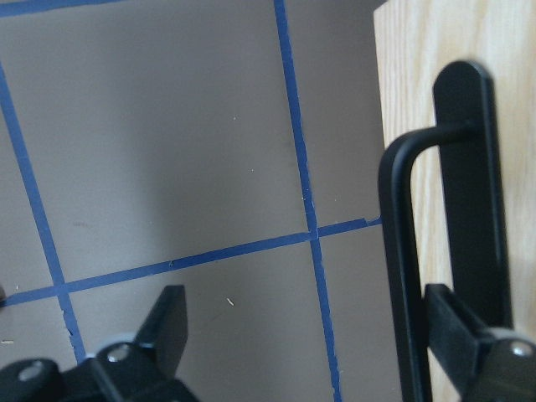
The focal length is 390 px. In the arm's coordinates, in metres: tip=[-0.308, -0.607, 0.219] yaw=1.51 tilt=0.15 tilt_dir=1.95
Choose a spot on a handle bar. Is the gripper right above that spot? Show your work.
Handle bar: at (399, 250)
Where the gripper would land: (261, 209)
Error right in the image ~ 0.030 m
Error up in the image ~ 0.023 m, ignoring height (the point only appears below the landing spot because of the viewpoint)
Image right, in the arm's axes = (cos(yaw), sin(yaw)) = (cos(1.51), sin(1.51)) = (0.061, 0.998)
Image up, in the arm's axes = (-sin(yaw), cos(yaw)) = (-0.998, 0.061)
Move = error right * image right + error up * image up = 0.030 * (0.061, 0.998) + 0.023 * (-0.998, 0.061) = (-0.021, 0.031) m
New position = tip + move = (-0.308, -0.607) + (-0.021, 0.031) = (-0.329, -0.576) m
Distance to move = sqrt((-0.021)**2 + 0.031**2) = 0.037 m
Lined up (within 0.02 m)? 0.037 >= 0.02, so no
